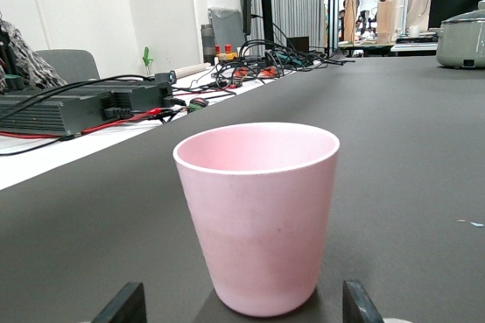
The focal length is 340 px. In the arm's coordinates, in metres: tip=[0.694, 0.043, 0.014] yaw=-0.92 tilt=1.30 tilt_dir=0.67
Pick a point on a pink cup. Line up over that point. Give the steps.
Pink cup: at (257, 180)
Where the gripper would land: (246, 304)
Gap right in the image ≈ 0.012 m
Gap up in the image ≈ -0.014 m, ignoring height (the point only appears above the landing spot because of the viewpoint)
Image right, in the arm's axes = (cos(yaw), sin(yaw)) = (cos(-0.92), sin(-0.92)) = (0.606, -0.796)
Image up, in the arm's axes = (-sin(yaw), cos(yaw)) = (0.796, 0.606)
Move = gap right · image right + gap up · image up = 0.012 · (0.606, -0.796) + (-0.014) · (0.796, 0.606) = (-0.004, -0.018) m
Target = tip + move = (0.694, 0.043) + (-0.004, -0.018) = (0.690, 0.025) m
Length of the move = √((-0.004)² + (-0.018)²) = 0.018 m
Lined up before moving (within 0.02 m)? 0.018 < 0.02, so yes
